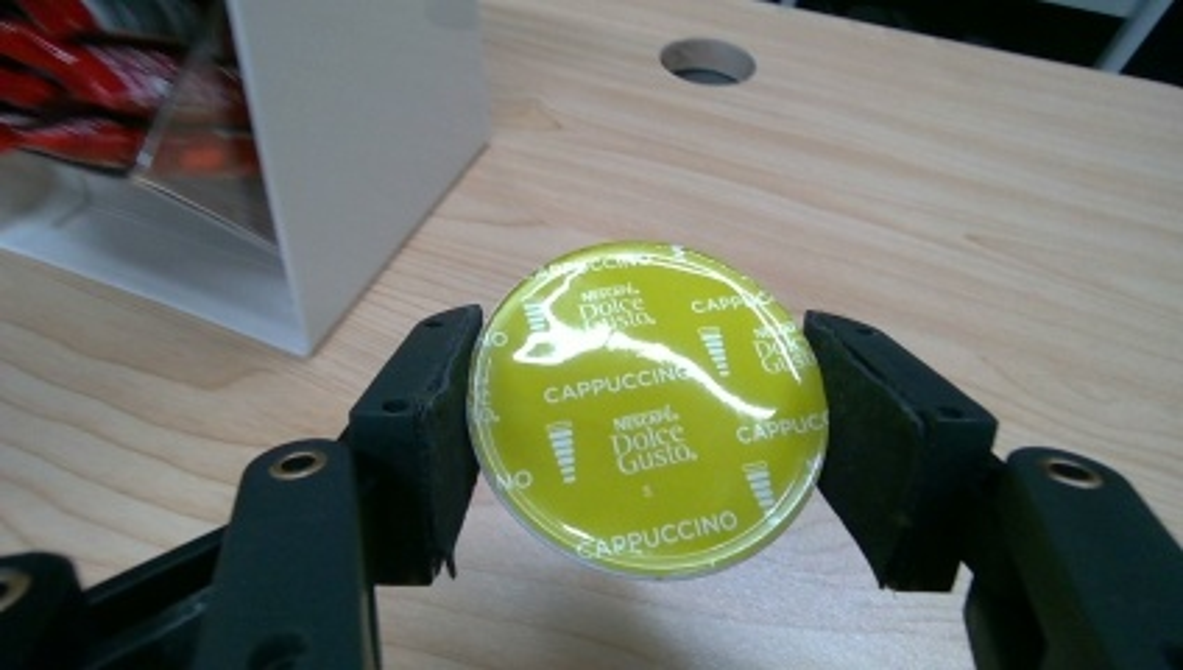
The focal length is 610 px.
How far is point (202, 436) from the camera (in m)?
0.171
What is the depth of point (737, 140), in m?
0.269
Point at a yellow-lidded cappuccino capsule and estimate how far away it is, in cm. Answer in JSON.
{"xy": [645, 397], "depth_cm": 8.1}
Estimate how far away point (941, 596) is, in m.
0.153
